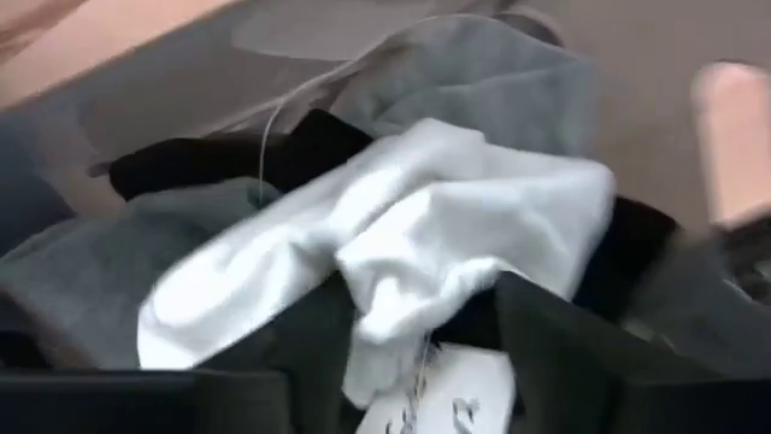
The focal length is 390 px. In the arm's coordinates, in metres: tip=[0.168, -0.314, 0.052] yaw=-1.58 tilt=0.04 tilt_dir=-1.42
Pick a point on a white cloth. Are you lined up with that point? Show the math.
White cloth: pixel (458, 229)
Where the gripper would land: (424, 288)
Error right in the image ≈ 0.008 m
Error up in the image ≈ 0.018 m
Image right, in the arm's axes = (cos(yaw), sin(yaw)) = (cos(-1.58), sin(-1.58)) = (-0.009, -1.000)
Image up, in the arm's axes = (-sin(yaw), cos(yaw)) = (1.000, -0.009)
Move = error right * image right + error up * image up = 0.008 * (-0.009, -1.000) + 0.018 * (1.000, -0.009) = (0.018, -0.008) m
New position = tip + move = (0.168, -0.314) + (0.018, -0.008) = (0.186, -0.322) m
Length of the move = sqrt(0.018^2 + (-0.008)^2) = 0.01970 m
Lined up (within 0.02 m)? 0.01970 < 0.02, so yes
